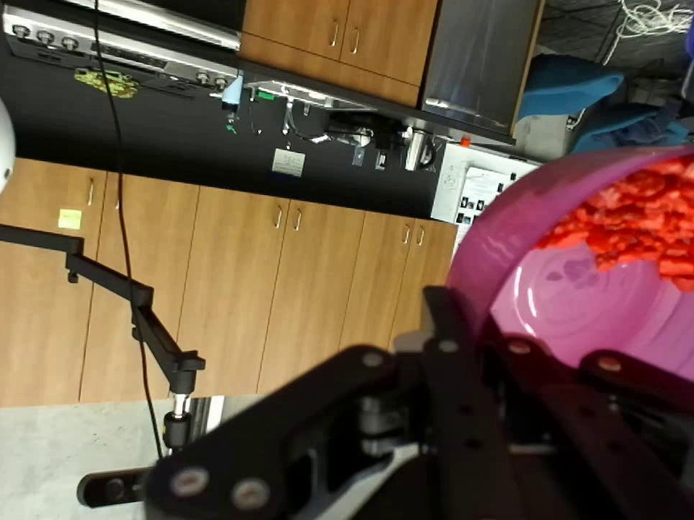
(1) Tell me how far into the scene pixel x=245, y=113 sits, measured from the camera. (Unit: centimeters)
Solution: 237.2cm.
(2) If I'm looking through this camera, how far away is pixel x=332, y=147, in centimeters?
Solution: 262.6cm.
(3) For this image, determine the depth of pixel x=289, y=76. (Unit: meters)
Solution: 1.937m.
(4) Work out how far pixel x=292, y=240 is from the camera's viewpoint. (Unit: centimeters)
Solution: 242.3cm.
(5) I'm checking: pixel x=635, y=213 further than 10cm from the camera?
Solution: Yes.
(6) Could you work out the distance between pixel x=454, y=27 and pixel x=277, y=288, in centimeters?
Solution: 137.0cm.
